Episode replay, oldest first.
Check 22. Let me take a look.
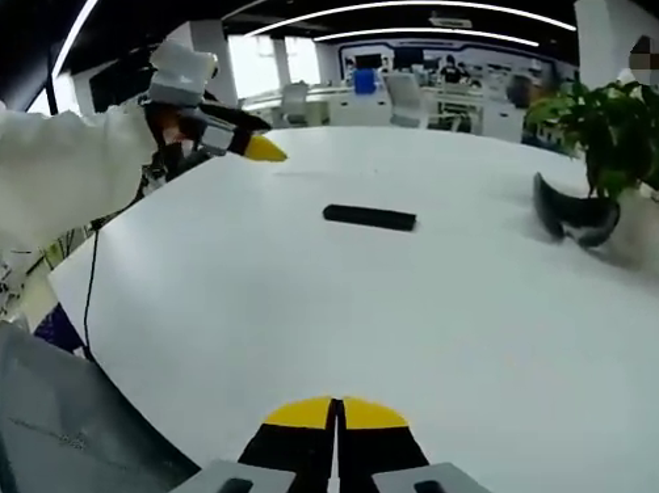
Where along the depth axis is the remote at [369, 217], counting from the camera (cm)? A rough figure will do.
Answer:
Somewhere near 42 cm.
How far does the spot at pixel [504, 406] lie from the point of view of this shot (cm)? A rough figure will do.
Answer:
Around 17 cm.
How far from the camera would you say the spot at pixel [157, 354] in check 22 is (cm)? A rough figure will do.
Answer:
About 25 cm from the camera.
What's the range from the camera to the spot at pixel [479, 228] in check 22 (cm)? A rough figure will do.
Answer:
38 cm, roughly.
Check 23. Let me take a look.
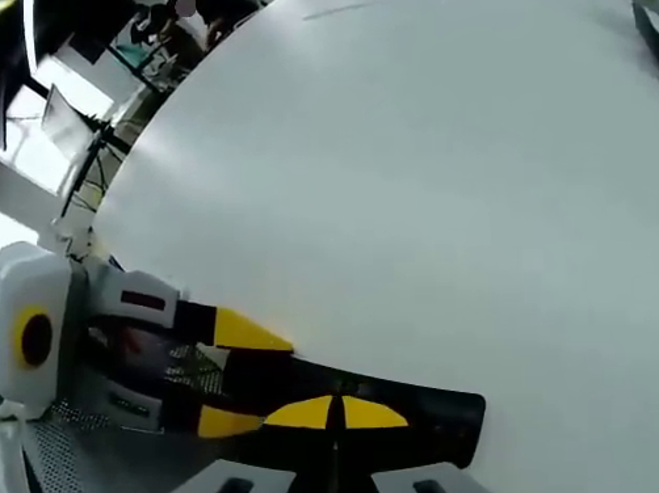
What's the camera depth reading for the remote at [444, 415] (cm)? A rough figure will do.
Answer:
I'd say 10 cm.
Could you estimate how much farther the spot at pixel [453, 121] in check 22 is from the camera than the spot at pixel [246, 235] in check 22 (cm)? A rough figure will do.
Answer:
175 cm.
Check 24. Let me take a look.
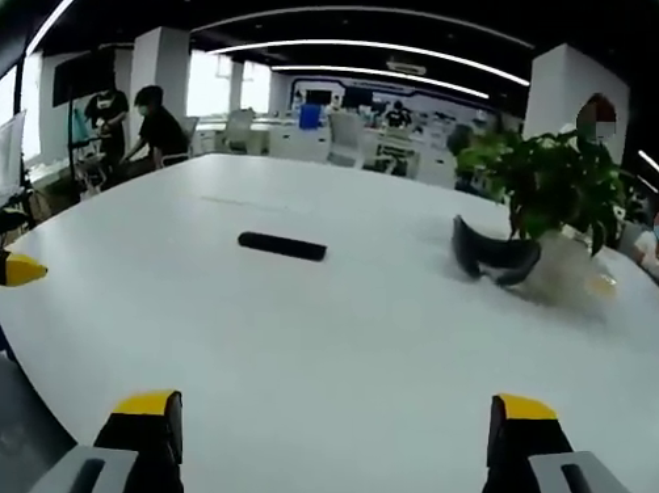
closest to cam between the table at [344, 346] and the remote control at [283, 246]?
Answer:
the table
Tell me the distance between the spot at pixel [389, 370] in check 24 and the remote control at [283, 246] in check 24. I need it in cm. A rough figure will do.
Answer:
Around 27 cm, point to point.
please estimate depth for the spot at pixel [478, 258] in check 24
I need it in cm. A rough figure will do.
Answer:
Estimated at 43 cm.
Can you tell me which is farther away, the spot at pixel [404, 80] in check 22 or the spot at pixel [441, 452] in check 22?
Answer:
The spot at pixel [404, 80] in check 22 is farther.
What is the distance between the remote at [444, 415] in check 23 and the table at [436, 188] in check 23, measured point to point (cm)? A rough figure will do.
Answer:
Roughly 13 cm.
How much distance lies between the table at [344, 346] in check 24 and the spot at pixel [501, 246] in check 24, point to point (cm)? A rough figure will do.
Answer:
About 37 cm apart.
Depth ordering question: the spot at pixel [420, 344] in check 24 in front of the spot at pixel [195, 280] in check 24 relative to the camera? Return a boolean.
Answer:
True
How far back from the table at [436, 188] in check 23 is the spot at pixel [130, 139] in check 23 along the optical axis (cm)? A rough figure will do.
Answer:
Around 135 cm, I think.
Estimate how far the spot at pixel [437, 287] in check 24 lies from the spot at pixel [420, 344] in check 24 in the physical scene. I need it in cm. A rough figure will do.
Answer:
~13 cm
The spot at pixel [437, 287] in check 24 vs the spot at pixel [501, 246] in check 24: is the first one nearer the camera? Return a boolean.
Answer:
True
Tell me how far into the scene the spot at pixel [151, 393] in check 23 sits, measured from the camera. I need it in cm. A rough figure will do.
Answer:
It's roughly 11 cm from the lens.
